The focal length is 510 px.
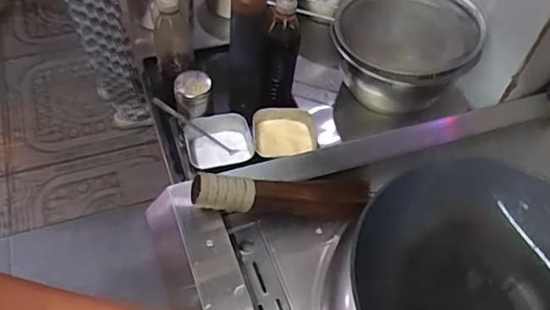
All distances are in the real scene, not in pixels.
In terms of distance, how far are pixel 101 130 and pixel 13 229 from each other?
0.417 meters

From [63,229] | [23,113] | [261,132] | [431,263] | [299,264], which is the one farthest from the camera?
[23,113]

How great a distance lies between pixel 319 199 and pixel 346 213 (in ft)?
0.164

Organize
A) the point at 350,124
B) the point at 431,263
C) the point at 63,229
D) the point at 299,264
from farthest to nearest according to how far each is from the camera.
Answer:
1. the point at 63,229
2. the point at 350,124
3. the point at 299,264
4. the point at 431,263

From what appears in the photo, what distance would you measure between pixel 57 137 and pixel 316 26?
3.494 feet

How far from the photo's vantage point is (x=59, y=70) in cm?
182.8

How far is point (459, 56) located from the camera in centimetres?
89.5

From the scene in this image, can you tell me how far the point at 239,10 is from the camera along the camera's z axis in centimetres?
88.2

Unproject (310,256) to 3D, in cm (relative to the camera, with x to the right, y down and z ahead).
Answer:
(5.4, 15.2, 77.2)

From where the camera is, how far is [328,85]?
103.8cm

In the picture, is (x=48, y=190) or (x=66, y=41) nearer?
(x=48, y=190)

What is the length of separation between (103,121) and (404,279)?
138.3cm

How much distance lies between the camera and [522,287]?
0.703 metres

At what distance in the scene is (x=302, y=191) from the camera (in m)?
0.760

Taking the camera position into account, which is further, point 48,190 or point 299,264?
point 48,190

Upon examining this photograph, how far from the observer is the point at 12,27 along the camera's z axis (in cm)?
181.7

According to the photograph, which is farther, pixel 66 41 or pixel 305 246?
pixel 66 41

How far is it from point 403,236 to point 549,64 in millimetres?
441

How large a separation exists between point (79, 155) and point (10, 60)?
46.0cm

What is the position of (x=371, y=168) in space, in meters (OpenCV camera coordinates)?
(0.153, 0.021, 0.819)

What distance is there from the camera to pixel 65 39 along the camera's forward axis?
1833 millimetres

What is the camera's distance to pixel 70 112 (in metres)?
1.764

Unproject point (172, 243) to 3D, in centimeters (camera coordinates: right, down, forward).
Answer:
(-31.6, 27.2, 157.5)
